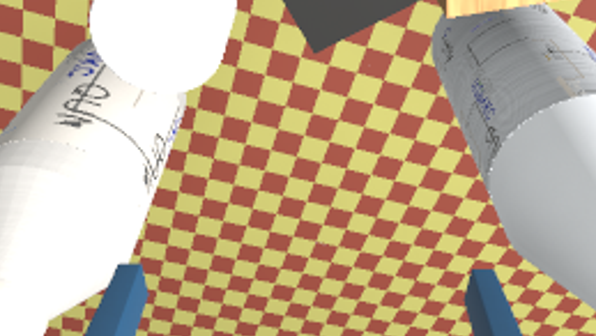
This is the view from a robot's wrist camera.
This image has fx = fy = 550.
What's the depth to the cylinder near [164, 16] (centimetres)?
Somewhere near 21.1 centimetres.
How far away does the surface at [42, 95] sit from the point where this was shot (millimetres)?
Looks like 219 millimetres.
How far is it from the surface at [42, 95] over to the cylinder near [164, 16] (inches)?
My estimate is 2.3 inches.
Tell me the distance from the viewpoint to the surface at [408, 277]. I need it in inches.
Its depth is about 14.1 inches.
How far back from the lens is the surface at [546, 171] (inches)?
5.9 inches.
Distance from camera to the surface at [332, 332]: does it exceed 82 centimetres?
no
